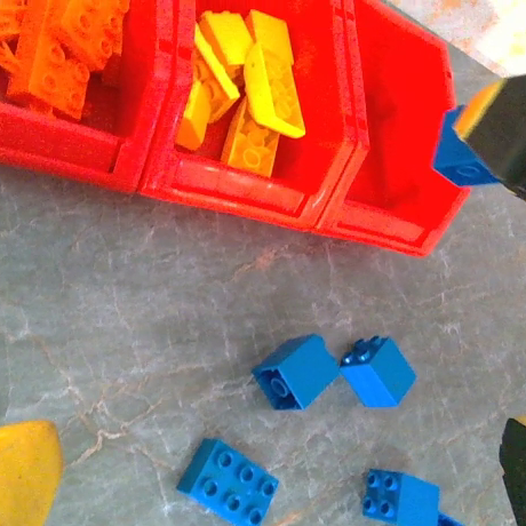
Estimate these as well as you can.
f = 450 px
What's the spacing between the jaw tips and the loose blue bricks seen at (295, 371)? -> 18.1 centimetres.
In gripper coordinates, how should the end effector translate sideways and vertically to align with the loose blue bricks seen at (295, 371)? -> 1.1 centimetres right; 9.9 centimetres down.
